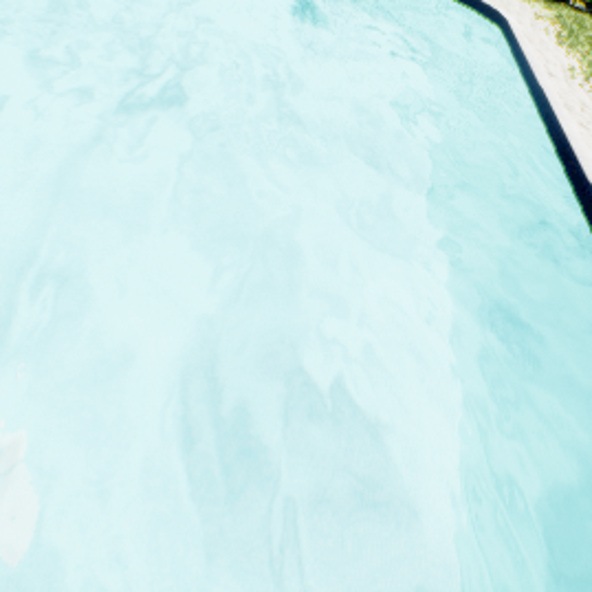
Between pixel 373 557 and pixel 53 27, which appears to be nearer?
pixel 373 557

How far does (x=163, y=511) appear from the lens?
5927mm

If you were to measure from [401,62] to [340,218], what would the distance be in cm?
1103

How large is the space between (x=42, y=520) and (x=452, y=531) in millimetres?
3197

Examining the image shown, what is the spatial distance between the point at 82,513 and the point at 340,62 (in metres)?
15.8

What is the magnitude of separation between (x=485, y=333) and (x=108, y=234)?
482cm

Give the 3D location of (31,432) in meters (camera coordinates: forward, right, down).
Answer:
(6.23, -1.93, 0.97)

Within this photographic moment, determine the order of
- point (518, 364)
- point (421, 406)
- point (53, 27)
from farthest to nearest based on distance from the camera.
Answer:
point (53, 27)
point (518, 364)
point (421, 406)

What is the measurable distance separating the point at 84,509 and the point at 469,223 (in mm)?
8402

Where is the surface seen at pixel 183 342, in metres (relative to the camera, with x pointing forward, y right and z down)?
(7.56, -1.03, 0.39)

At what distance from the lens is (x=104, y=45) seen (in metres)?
14.1

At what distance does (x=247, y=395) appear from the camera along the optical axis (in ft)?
23.6

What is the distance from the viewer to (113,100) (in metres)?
12.0

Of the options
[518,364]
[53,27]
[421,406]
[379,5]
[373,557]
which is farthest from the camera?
[379,5]

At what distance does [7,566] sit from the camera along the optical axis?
5.33 metres

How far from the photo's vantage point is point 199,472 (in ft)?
20.7

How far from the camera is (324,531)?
6123 millimetres

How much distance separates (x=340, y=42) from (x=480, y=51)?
4318 millimetres

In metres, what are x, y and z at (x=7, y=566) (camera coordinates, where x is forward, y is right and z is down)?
(5.33, -1.73, 1.64)

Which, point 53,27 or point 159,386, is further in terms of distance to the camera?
point 53,27

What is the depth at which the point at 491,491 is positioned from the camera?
22.8ft

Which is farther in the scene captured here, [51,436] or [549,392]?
[549,392]

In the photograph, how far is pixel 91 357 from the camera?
7058mm
